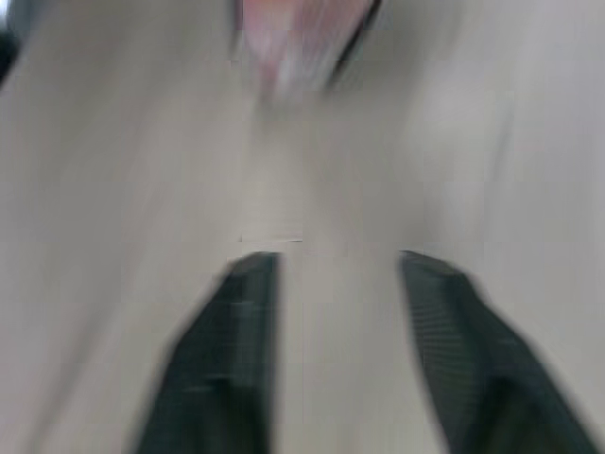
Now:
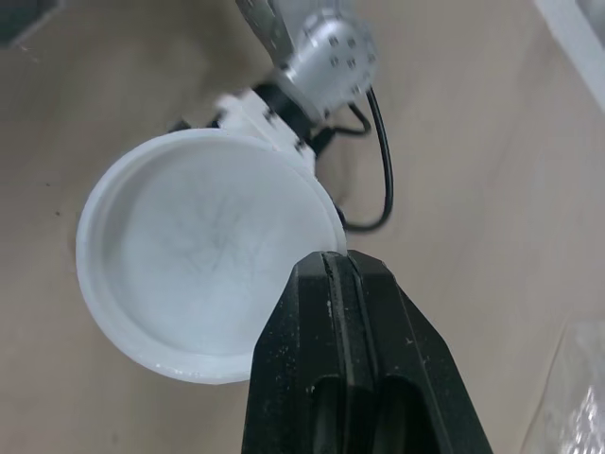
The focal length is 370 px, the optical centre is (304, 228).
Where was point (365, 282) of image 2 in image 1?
on the gripper
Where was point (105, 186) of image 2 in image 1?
moved
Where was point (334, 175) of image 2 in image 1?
[387, 46]
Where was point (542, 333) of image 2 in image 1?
out of view
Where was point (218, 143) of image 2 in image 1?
moved
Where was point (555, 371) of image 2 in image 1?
out of view
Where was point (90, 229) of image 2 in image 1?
moved
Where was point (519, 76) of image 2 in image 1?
out of view
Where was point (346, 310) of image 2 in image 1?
on the gripper
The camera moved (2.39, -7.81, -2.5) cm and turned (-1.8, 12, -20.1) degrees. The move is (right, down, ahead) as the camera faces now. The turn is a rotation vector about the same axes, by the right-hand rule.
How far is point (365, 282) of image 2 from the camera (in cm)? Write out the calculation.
In image 1: it moves with the camera, so can't triangulate
Estimated depth ≈ 7.2 cm
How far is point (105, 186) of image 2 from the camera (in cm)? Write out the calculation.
In image 1: it moved, so can't triangulate
Estimated depth ≈ 8.9 cm
